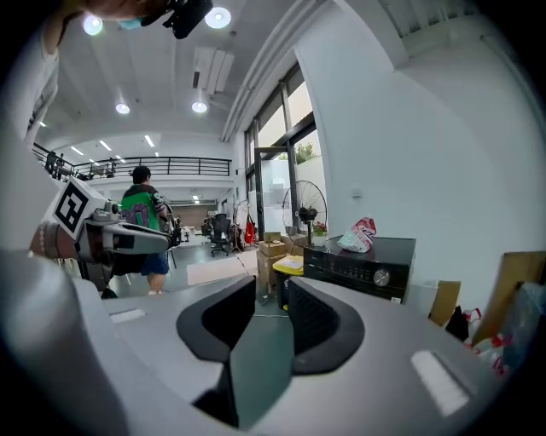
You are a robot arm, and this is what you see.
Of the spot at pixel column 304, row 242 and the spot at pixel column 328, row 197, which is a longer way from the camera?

That would be the spot at pixel column 304, row 242.

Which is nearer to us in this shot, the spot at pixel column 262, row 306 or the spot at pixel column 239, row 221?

The spot at pixel column 262, row 306, by the look of it.

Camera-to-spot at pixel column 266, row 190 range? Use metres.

2.43 m or so.

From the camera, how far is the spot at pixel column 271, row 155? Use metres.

2.55 m from the camera.

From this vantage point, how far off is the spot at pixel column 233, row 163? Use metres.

Roughly 4.87 m from the viewpoint.

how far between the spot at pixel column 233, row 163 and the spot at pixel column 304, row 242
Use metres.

Close to 4.40 m.

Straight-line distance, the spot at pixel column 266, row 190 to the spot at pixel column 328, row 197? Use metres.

It comes to 1.29 m.

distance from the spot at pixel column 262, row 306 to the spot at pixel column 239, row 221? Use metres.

2.64 m or so.

